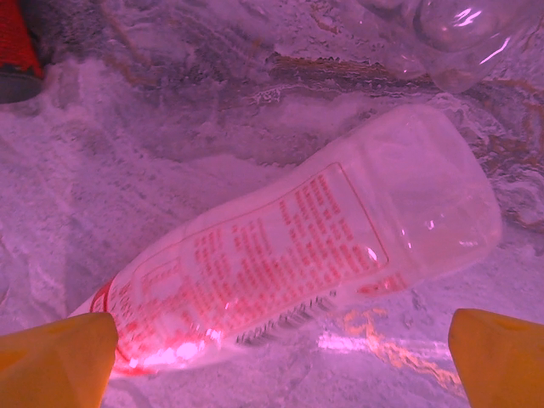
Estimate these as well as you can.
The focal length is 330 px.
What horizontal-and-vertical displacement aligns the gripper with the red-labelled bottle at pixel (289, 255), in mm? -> right: 3 / up: 14
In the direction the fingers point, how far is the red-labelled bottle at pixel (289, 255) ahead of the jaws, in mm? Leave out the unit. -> 16
